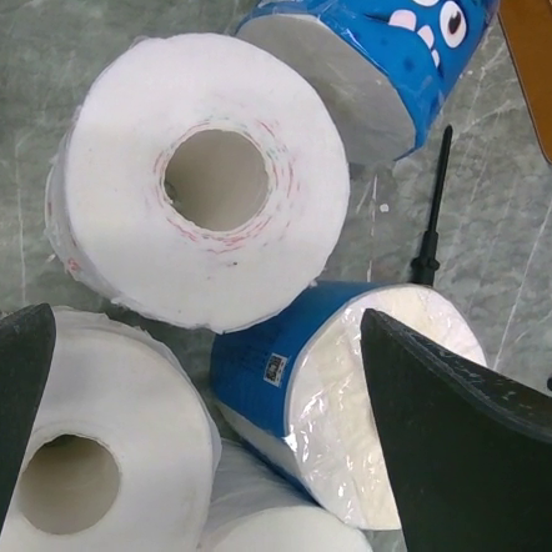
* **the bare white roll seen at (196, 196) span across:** 10.6 centimeters
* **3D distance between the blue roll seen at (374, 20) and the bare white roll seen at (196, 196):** 11.1 centimeters
